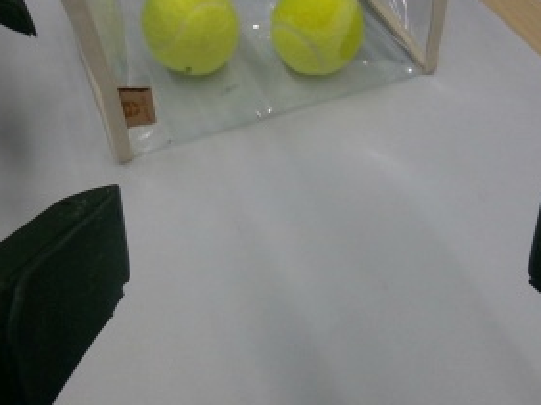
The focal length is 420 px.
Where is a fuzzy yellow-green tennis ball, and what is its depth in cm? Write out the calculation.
Position in the image: (190, 25)
Edges: (142, 24), (236, 24)
Apparent span = 236 − 142 = 94 px
Real span ≈ 6.2 cm
Distance from the camera = focal length × real span ÷ apparent span = 420 × 6.2 ÷ 94 = 27.7 cm
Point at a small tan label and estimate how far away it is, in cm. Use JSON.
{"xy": [137, 96], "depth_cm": 23.3}
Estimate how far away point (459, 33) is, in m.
0.368
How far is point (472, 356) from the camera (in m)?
0.220
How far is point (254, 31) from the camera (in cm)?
34.9
